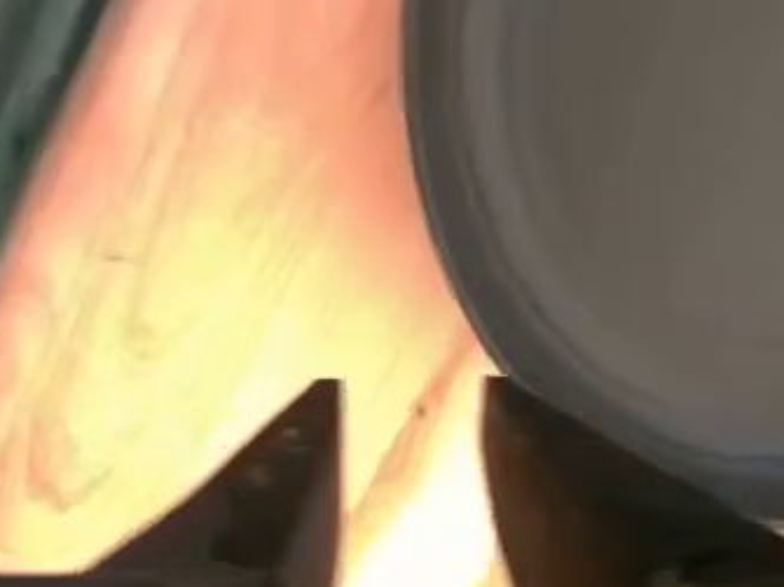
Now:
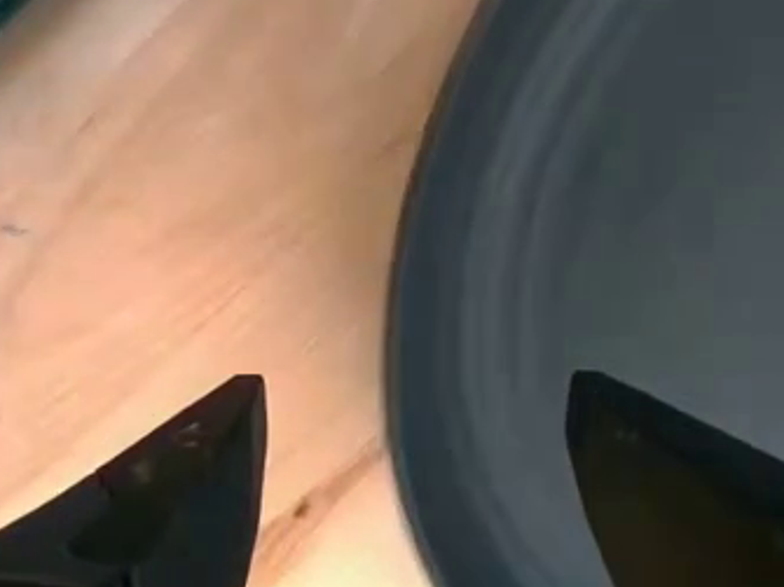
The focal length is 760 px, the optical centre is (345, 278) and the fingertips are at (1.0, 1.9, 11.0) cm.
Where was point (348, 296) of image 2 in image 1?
[394, 216]
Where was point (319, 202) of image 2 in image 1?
[343, 150]
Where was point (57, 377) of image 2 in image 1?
[189, 364]
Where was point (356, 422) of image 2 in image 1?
[438, 323]
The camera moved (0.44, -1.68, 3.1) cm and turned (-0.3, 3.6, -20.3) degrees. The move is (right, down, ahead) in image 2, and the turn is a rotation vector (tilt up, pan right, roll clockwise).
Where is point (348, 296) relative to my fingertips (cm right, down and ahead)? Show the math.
Same point in image 1: (394, 216)
Lens distortion: small
Without the rotation = (394, 216) rotated by (0.3, -3.6, 20.3) degrees = (366, 225)
Disparity in y = 225 − 296 = -71 px
Pixels from centre = 225 − 278 = -53 px
Depth = (focal length × move down − pixels from centre × move ahead) ÷ disparity = (760 × (-1.68) − (-53) × 3.1) ÷ (-71) = (-1276.8 − (-164.3)) ÷ (-71) = -1112.5 ÷ (-71) = 15.7 cm
Right of the camera = (x − centre x) × depth ÷ focal length = (348 − 345) × 15.7 ÷ 760 = 0.1 cm
Down from the camera = (y − centre y) × depth ÷ focal length = (296 − 278) × 15.7 ÷ 760 = 0.4 cm
Offset = (right, down, depth) − fingertips = (0.1, 0.4, 15.7) − (1.0, 1.9, 11.0) = (-0.9, -1.5, 4.7) cm
Is that point where the fingertips would close? no
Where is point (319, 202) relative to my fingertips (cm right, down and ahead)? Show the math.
Same point in image 1: (343, 150)
Lens distortion: small
Without the rotation = (343, 150) rotated by (0.3, -3.6, 20.3) degrees = (341, 145)
Disparity in y = 145 − 202 = -57 px
Pixels from centre = 145 − 278 = -133 px
Depth = (focal length × move down − pixels from centre × move ahead) ÷ disparity = (760 × (-1.68) − (-133) × 3.1) ÷ (-57) = (-1276.8 − (-412.3)) ÷ (-57) = -864.5 ÷ (-57) = 15.2 cm
Right of the camera = (x − centre x) × depth ÷ focal length = (319 − 345) × 15.2 ÷ 760 = -0.5 cm
Down from the camera = (y − centre y) × depth ÷ focal length = (202 − 278) × 15.2 ÷ 760 = -1.5 cm
Offset = (right, down, depth) − fingertips = (-0.5, -1.5, 15.2) − (1.0, 1.9, 11.0) = (-1.5, -3.4, 4.2) cm
Is that point where the fingertips would close? no
